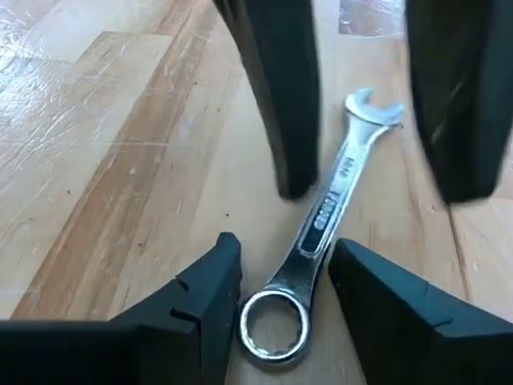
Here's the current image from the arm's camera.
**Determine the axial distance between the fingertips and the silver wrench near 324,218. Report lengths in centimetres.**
0.7 cm

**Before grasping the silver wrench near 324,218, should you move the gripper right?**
yes

